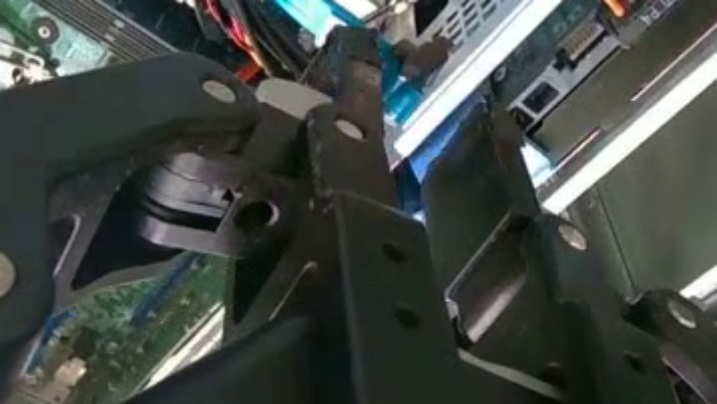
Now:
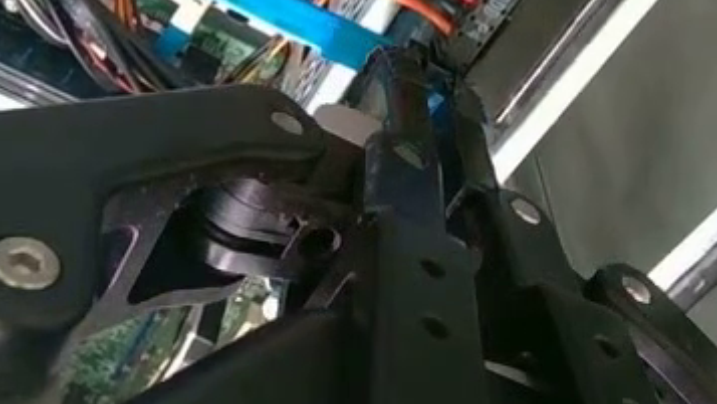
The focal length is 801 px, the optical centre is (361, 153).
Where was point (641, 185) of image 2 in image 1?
[702, 180]
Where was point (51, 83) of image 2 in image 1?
[143, 24]
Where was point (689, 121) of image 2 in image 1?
out of view
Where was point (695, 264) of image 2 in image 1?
out of view
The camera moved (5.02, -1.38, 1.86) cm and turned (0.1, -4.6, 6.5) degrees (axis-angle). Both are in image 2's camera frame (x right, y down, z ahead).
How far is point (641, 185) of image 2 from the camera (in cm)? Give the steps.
Match in image 1: (702, 180)
Lens distortion: small
Corrected for the turn = (702, 180) rotated by (-0.1, 4.6, -6.5) degrees = (782, 138)
Disparity in x = 782 - 641 = 141 px
Pixels from centre = 782 - 361 = 421 px
Depth = (focal length * move right - pixels from centre * move ahead) / disparity = (801 * 5.02 - 421 * 1.86) / 141 = (4021.02 - 783.06) / 141 = 3237.96 / 141 = 23.0 cm
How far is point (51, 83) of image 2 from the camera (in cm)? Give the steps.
Match in image 1: (143, 24)
Lens distortion: small
Corrected for the turn = (143, 24) rotated by (-0.1, 4.6, -6.5) degrees = (198, 49)
Disparity in x = 198 - 51 = 147 px
Pixels from centre = 198 - 361 = -163 px
Depth = (focal length * move right - pixels from centre * move ahead) / disparity = (801 * 5.02 - (-163) * 1.86) / 147 = (4021.02 - (-303.18)) / 147 = 4324.2 / 147 = 29.4 cm
